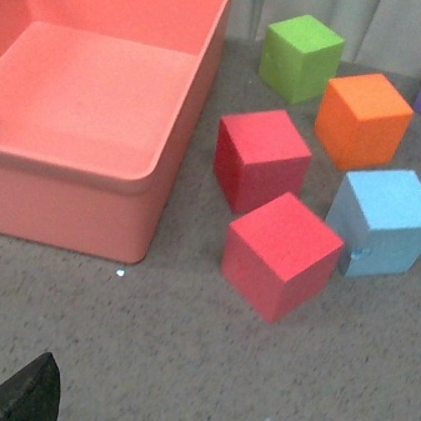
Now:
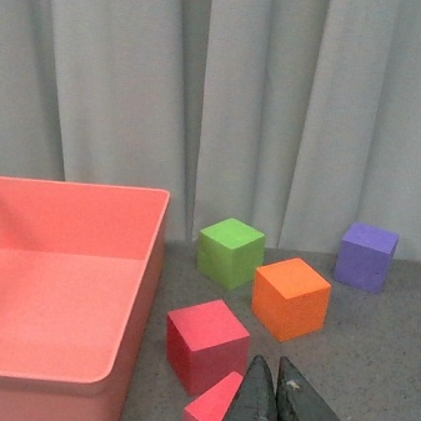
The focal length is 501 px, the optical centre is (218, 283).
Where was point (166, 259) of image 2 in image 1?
[224, 57]
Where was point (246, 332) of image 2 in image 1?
[308, 152]
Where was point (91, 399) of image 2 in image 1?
[130, 199]
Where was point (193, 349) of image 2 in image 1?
[245, 161]
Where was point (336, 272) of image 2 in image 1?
[418, 101]
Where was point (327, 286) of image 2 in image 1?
[409, 112]
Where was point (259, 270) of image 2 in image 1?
[332, 82]
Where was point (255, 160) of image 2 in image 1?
out of view
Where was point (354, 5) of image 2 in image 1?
out of view
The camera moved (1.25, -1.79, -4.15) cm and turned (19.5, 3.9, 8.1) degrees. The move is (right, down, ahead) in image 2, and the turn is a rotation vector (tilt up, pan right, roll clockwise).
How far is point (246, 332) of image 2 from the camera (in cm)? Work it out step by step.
Same point in image 1: (308, 152)
Lens distortion: small
Without the rotation = (308, 152) rotated by (-19.5, -3.9, -8.1) degrees = (264, 317)
Shift in x = 264 - 246 = 18 px
Pixels from centre = 264 - 218 = 46 px
Depth = (focal length · move right - pixels from centre · move ahead) / shift = (501 · 1.25 - 46 · (-4.15)) / 18 = (626.25 - (-190.9)) / 18 = 817.15 / 18 = 45.4 cm
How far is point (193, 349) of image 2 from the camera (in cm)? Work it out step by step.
Same point in image 1: (245, 161)
Lens distortion: small
Without the rotation = (245, 161) rotated by (-19.5, -3.9, -8.1) degrees = (205, 333)
Shift in y = 333 - 349 = -16 px
Pixels from centre = 333 - 283 = 50 px
Depth = (focal length · move down - pixels from centre · move ahead) / shift = (501 · (-1.79) - 50 · (-4.15)) / (-16) = (-896.79 - (-207.5)) / (-16) = -689.29 / (-16) = 43.1 cm
